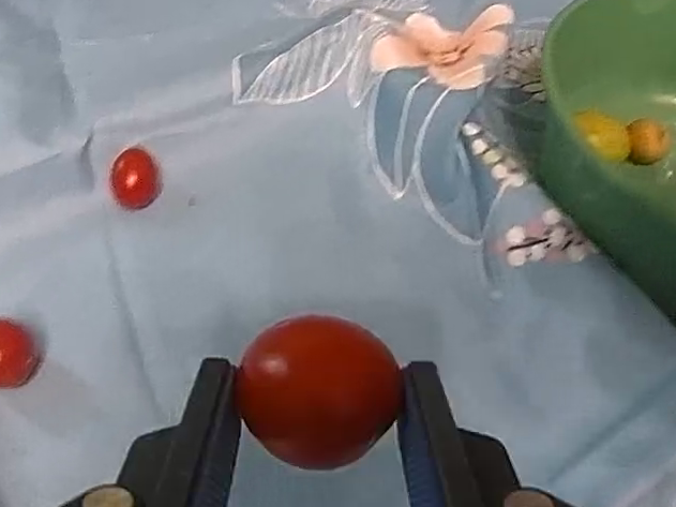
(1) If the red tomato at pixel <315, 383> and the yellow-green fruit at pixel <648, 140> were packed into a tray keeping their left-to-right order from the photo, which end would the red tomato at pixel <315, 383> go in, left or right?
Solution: Left.
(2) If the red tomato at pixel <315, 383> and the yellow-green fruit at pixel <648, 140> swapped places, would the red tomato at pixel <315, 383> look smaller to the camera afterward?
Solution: Yes.
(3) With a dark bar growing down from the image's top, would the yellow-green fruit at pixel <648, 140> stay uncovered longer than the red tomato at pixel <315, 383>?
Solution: No.
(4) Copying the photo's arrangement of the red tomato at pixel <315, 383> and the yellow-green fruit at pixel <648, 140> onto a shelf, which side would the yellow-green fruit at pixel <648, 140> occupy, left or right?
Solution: Right.
